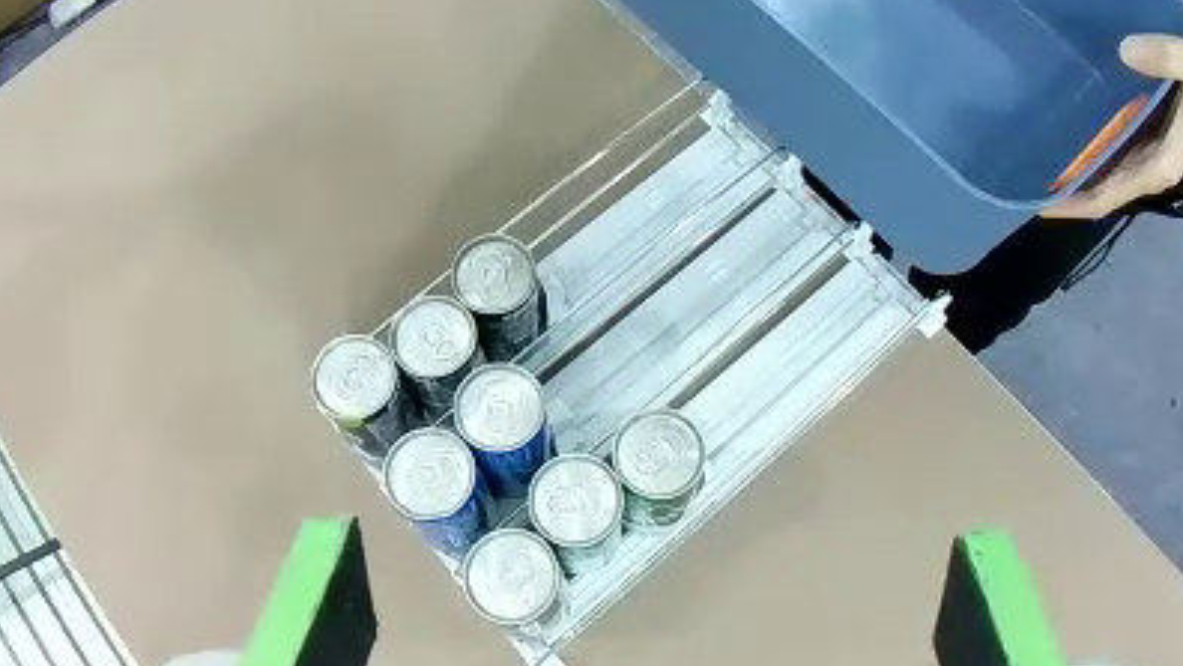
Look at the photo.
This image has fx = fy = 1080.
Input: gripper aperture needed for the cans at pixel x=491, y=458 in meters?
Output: 0.046 m
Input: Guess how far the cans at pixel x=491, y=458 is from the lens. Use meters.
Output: 0.588 m
